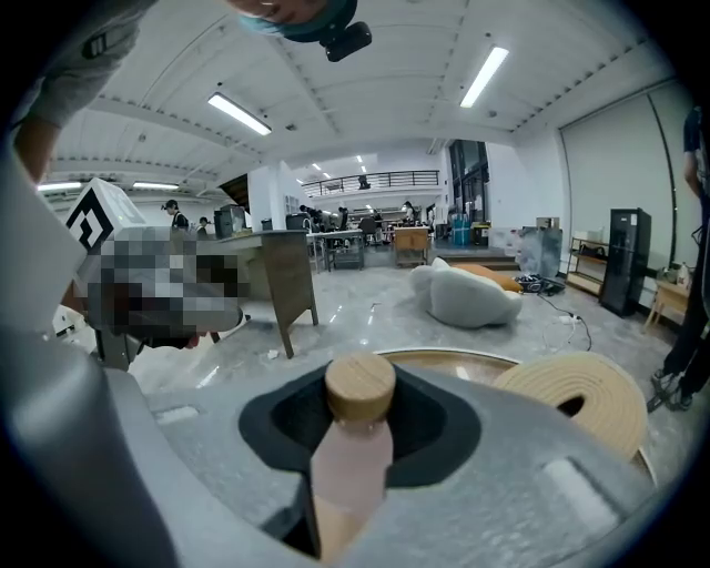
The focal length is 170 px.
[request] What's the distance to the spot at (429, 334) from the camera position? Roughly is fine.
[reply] 4 feet.
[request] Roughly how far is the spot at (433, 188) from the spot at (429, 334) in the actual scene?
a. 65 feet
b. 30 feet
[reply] b. 30 feet
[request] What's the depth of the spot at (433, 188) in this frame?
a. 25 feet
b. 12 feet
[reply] a. 25 feet
